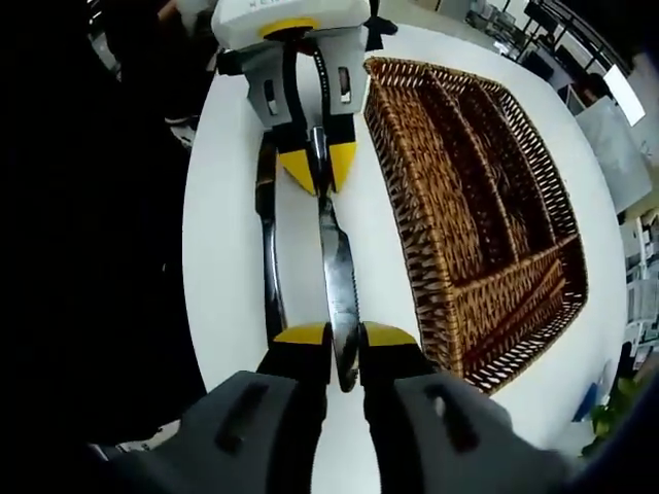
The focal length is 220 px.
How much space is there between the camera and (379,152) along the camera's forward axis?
20.5 centimetres

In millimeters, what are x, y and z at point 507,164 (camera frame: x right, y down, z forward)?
(210, -83, 208)

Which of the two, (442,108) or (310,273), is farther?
(442,108)

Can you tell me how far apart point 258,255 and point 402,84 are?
0.873ft

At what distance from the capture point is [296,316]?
162 millimetres

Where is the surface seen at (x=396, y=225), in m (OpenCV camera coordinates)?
(0.050, -0.004, 0.191)

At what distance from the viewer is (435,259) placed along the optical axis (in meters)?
0.137

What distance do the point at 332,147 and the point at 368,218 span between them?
7.0 centimetres

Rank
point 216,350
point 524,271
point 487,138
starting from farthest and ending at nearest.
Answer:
1. point 487,138
2. point 524,271
3. point 216,350

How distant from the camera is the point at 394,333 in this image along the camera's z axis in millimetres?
95

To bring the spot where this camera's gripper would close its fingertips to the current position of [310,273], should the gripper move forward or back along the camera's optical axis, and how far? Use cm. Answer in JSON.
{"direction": "forward", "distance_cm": 4.5}

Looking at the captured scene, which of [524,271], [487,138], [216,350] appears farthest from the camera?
[487,138]

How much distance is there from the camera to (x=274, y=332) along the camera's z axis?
0.503 ft

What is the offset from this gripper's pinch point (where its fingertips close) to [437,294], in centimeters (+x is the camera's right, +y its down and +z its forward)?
(5.6, -1.0, 0.9)

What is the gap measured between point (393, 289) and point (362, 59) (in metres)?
0.174

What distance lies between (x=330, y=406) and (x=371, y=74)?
0.312 meters

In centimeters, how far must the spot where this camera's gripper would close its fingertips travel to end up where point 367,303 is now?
4.2

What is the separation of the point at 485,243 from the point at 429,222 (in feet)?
0.300

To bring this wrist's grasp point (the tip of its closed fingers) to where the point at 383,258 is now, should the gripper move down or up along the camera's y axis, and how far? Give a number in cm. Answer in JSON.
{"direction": "up", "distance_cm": 3.1}

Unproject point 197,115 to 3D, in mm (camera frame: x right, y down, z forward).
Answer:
(-437, -347, 489)

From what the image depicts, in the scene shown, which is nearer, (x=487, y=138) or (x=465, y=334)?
(x=465, y=334)

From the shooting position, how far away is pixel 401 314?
168mm

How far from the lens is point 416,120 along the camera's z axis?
0.224 metres

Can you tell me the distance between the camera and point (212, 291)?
6.33 inches

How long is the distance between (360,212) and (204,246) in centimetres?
14.7

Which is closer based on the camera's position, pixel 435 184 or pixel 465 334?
pixel 465 334

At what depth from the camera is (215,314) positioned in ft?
0.509
